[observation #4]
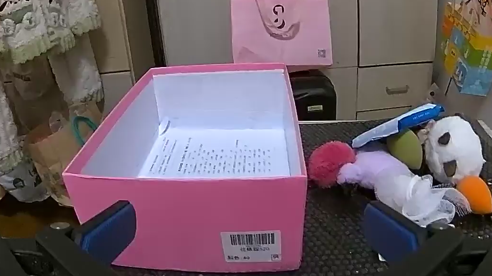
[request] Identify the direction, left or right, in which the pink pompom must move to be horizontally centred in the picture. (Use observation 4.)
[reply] left
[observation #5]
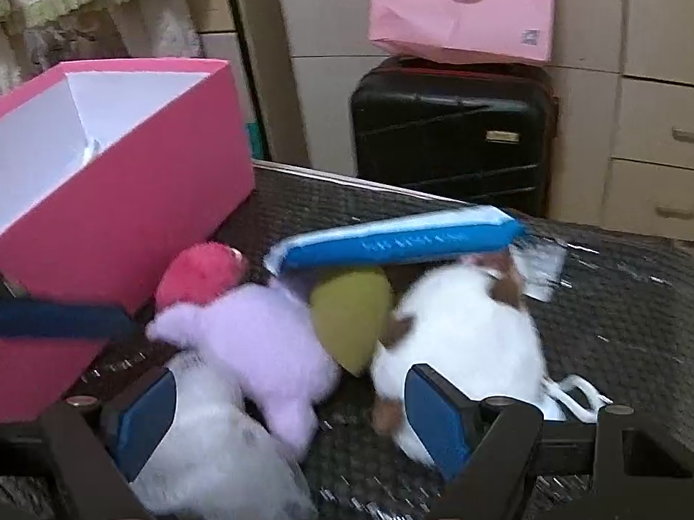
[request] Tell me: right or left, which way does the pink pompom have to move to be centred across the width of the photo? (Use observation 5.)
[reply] right
